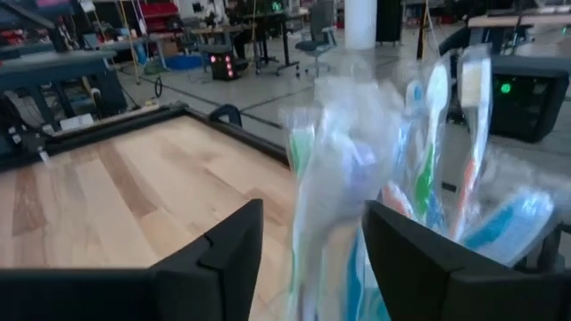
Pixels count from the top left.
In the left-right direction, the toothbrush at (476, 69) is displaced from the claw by 0.116 meters right.
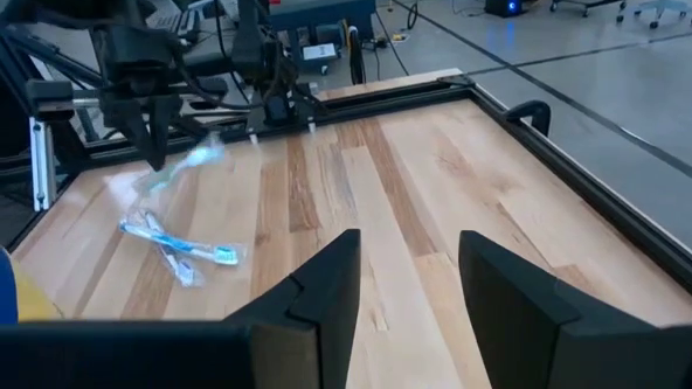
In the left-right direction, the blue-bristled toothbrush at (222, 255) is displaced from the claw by 0.185 meters left.
